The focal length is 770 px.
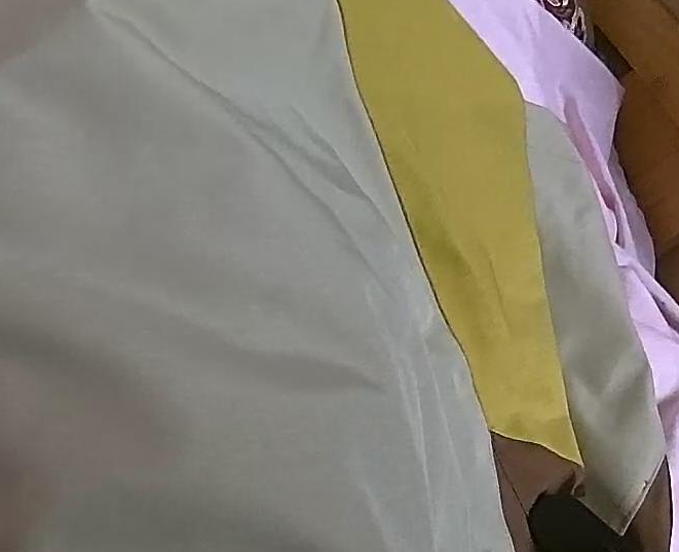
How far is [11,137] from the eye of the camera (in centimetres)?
13.7

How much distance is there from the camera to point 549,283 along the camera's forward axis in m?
0.255

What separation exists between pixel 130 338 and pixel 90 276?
14mm

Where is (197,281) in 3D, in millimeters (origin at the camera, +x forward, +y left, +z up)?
(134, 24, -1)

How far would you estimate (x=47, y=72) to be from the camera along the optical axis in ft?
0.472

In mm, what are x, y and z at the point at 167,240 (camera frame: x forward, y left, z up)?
(136, 30, 7)

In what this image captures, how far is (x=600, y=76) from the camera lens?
43.2cm

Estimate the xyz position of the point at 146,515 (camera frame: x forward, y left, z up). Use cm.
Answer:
(11.0, 2.9, -3.5)

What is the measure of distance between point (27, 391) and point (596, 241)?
8.35 inches

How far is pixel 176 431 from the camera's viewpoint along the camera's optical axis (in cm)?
11.7

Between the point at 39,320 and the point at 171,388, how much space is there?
0.025 m

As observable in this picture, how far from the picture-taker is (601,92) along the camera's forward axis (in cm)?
43.0

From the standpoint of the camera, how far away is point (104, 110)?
144 mm

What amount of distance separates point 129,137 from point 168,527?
0.243ft

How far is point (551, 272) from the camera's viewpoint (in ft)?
0.843

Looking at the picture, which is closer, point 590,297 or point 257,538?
point 257,538

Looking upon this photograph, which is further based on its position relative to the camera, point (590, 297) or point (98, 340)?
point (590, 297)

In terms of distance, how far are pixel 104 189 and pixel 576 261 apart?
175 mm

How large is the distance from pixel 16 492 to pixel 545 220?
0.203 metres

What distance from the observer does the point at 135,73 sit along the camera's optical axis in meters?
0.149
